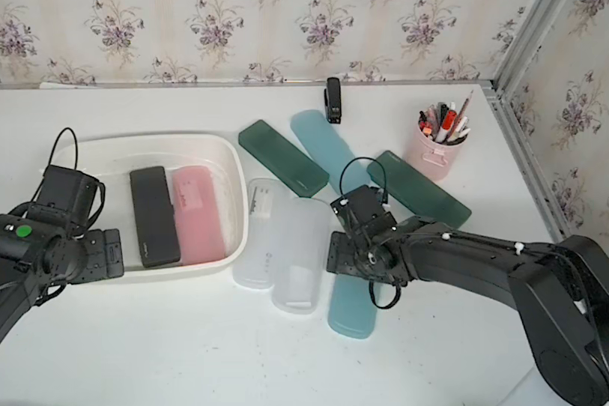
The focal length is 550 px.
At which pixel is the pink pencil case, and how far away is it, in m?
(199, 225), 1.004 m
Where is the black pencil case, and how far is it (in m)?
(157, 236), 0.964 m
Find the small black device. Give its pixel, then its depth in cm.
(333, 96), 116.9 cm
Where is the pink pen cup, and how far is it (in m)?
(441, 130), 1.016 m
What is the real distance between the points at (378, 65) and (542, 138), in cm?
37.2
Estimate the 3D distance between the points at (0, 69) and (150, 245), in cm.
57.4
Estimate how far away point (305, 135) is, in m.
1.150
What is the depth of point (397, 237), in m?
0.688
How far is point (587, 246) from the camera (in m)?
0.503
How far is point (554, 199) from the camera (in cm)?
110.4
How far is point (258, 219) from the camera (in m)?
1.008
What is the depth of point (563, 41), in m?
1.087
